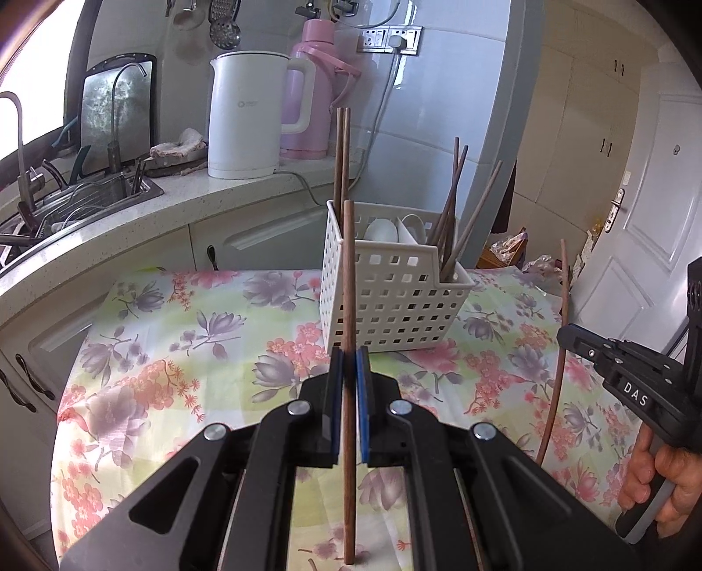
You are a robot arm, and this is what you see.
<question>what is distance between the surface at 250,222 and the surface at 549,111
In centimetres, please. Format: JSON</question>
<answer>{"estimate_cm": 230}</answer>
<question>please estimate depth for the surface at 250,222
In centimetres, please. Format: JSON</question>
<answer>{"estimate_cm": 52}</answer>
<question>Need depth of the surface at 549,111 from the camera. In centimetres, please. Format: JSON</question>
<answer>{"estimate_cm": 131}</answer>
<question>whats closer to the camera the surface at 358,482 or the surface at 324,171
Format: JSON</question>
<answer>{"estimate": "surface at 358,482"}</answer>
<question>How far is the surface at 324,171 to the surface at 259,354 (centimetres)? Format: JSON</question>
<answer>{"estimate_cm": 45}</answer>
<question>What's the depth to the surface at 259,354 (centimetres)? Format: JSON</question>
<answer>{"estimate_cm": 28}</answer>
